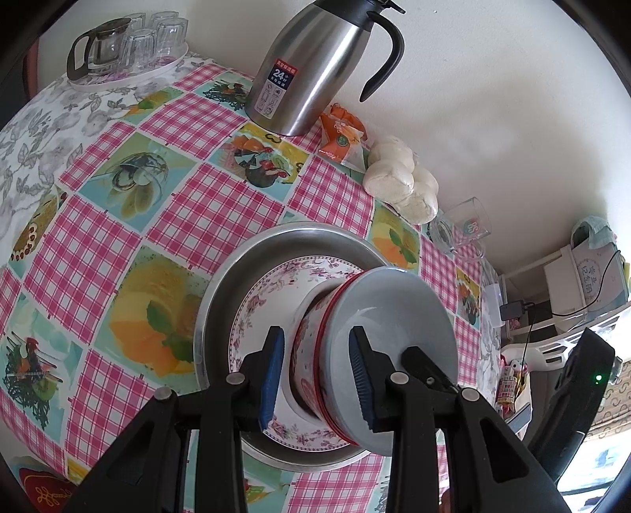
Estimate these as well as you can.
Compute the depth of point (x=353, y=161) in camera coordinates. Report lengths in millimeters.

Somewhere near 360 mm.

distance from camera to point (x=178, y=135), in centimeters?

Looks like 24.9 cm.

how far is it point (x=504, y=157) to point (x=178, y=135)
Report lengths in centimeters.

Estimated: 61.9 cm.

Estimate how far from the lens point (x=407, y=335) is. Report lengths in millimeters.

Point (x=407, y=335) sits about 156 mm away.

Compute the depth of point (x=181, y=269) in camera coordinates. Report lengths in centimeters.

Point (x=181, y=269) sits about 21.3 cm away.

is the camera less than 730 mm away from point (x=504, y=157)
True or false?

True.

